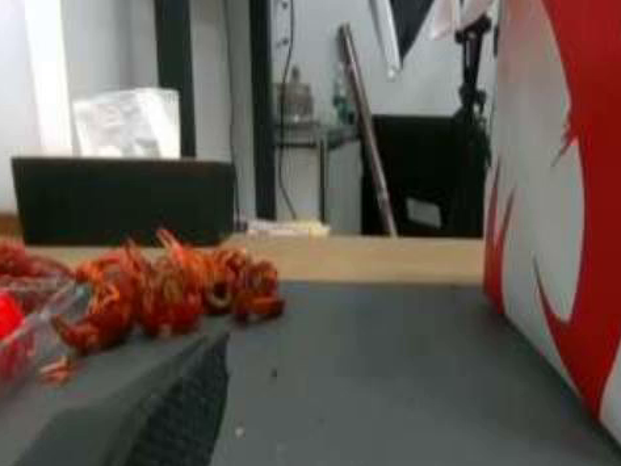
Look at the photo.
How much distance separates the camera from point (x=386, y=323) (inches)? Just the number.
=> 19.4
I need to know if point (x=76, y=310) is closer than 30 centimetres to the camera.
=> No.
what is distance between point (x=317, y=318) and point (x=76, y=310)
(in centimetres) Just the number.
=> 16.9
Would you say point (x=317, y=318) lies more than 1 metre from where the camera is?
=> No.
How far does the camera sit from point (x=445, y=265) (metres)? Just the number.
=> 0.668
